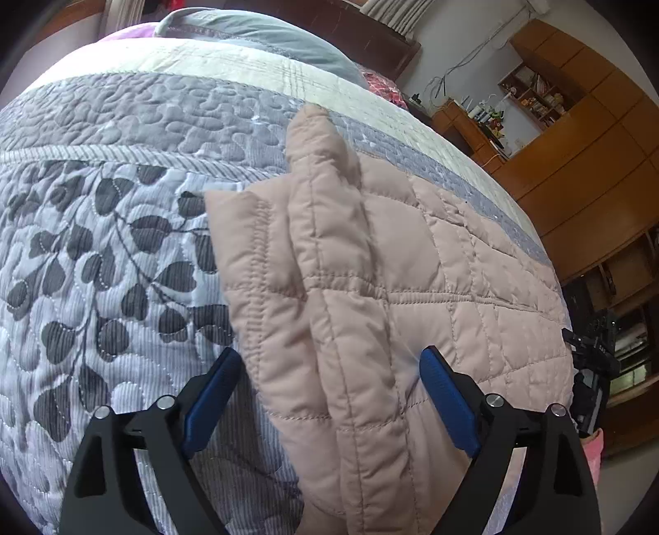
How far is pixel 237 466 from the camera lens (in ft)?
0.275

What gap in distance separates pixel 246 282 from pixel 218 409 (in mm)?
51

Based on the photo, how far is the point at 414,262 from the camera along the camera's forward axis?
0.127m

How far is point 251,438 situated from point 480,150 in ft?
8.542

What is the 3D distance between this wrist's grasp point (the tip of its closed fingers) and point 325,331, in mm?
49

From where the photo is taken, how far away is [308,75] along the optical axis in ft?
0.987

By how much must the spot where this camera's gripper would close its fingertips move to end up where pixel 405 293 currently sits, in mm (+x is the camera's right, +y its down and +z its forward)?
(37, -28, -14)

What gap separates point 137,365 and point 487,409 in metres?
0.137

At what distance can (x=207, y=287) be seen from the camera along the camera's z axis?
11.4cm

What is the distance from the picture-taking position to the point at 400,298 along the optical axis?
114 millimetres

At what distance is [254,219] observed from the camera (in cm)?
10.3

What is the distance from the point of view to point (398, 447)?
78 millimetres

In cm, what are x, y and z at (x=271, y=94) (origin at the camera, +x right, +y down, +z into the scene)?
(-6.3, -20.2, 21.6)

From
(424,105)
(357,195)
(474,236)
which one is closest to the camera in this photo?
(357,195)

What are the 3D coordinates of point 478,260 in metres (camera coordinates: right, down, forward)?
(0.112, -0.015, 0.165)

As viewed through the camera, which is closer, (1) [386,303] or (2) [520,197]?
(1) [386,303]

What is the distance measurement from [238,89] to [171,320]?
0.238 metres

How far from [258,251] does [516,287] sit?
8.79 inches

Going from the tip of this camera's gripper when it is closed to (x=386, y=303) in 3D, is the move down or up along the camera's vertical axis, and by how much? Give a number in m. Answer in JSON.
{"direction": "up", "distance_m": 0.024}

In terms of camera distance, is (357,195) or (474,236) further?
(474,236)

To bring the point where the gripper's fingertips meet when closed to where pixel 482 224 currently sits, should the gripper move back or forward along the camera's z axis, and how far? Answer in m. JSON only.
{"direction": "forward", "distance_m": 0.071}

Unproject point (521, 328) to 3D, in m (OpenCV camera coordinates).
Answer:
(0.163, 0.041, 0.165)

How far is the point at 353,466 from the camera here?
0.071 metres

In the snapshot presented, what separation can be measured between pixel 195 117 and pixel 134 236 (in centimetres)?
12.0

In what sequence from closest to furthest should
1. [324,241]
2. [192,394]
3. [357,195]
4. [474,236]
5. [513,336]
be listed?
[192,394], [324,241], [357,195], [513,336], [474,236]

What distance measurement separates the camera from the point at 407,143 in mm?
333

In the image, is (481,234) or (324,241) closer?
(324,241)
